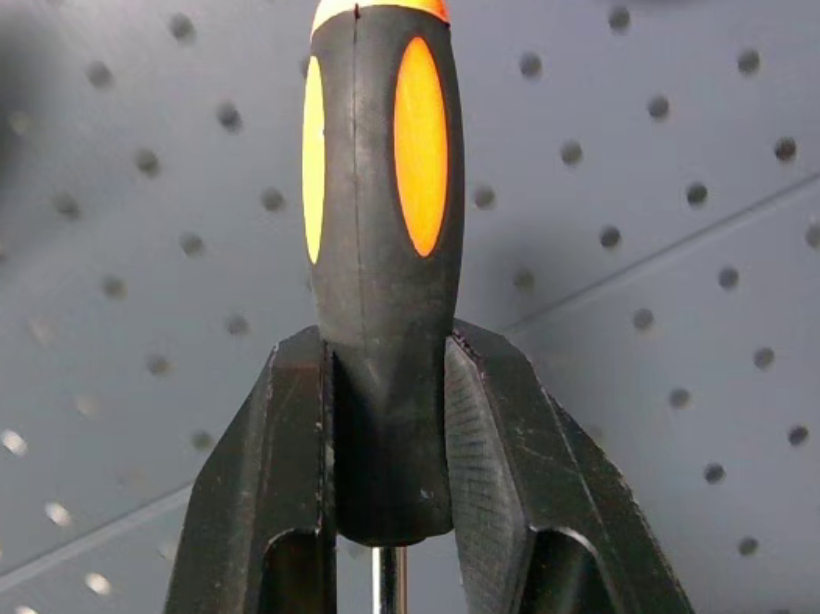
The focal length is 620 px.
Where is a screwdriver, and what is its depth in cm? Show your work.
Pixel: (382, 209)
Opposite edges: (318, 313), (452, 313)
Span in the image = 452 - 318 = 134 px
Physical span ≈ 1.9 cm
Depth = focal length × physical span / span in the image = 620 × 1.9 / 134 = 8.8 cm
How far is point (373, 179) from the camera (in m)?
0.082
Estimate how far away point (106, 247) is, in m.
0.176
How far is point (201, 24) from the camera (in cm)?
16.9
